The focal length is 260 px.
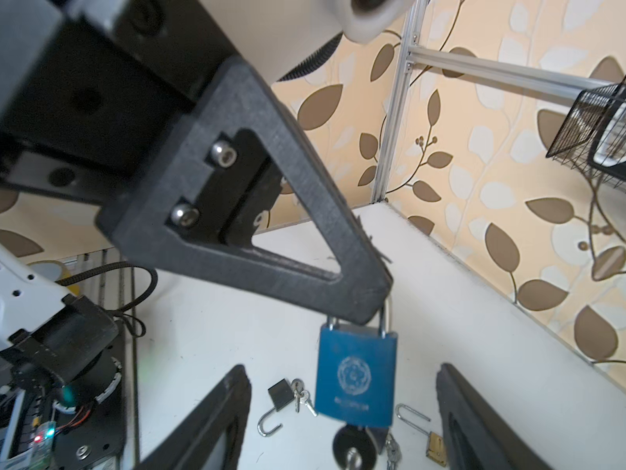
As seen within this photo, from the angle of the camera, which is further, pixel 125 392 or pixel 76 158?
pixel 125 392

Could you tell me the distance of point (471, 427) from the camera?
6.6cm

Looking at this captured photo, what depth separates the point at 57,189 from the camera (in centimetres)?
8.0

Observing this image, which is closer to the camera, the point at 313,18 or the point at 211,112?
the point at 211,112

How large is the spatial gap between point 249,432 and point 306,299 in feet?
1.271

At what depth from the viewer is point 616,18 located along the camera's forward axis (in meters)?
0.350

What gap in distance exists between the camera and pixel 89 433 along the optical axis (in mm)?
370

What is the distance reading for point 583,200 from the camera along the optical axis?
1.422ft

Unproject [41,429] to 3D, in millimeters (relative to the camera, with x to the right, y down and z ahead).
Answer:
(-321, 217, 364)

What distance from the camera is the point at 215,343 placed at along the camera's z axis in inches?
18.81

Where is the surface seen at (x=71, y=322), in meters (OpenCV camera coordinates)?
(-0.271, 0.093, 0.338)

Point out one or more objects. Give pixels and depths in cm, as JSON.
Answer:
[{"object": "blue padlock", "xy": [355, 378], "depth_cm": 7.7}, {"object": "key", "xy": [352, 447], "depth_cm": 8.1}]

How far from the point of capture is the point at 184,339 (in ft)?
1.583

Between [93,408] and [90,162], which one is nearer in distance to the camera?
[90,162]

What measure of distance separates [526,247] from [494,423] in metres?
0.646

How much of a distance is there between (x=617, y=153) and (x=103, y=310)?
2.260ft

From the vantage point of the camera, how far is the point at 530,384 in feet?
1.395

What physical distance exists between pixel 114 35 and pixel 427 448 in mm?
481
